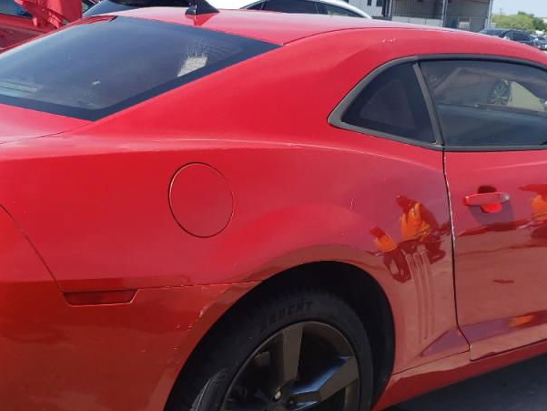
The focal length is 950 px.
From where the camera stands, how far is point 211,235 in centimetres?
238

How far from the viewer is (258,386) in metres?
2.72

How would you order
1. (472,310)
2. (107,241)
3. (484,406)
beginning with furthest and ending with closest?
(484,406) → (472,310) → (107,241)

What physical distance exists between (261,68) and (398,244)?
26.3 inches

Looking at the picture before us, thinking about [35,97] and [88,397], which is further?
[35,97]

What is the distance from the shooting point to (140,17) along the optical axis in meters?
3.41

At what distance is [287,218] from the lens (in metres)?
2.57

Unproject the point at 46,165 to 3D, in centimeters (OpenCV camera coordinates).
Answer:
(-53, -9, 218)

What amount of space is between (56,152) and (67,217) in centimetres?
17

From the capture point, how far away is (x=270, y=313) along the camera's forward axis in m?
2.57

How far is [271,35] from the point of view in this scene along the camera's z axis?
3038mm

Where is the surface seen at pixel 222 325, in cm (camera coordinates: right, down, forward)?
(-14, 32, 250)

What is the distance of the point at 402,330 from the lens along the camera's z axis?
119 inches

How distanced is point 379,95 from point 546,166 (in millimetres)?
860

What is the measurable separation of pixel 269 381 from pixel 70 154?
2.98 feet

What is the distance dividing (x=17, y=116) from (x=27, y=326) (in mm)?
681

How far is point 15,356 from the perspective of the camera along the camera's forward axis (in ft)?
6.96

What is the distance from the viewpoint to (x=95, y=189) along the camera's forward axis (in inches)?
87.5

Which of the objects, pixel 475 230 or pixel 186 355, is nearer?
pixel 186 355

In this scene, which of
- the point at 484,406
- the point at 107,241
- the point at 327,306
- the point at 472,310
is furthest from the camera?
the point at 484,406

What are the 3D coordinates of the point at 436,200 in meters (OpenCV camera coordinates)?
(0.52, -0.01, 3.06)

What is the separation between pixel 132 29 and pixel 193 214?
1.12 meters

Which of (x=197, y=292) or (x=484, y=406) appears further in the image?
(x=484, y=406)
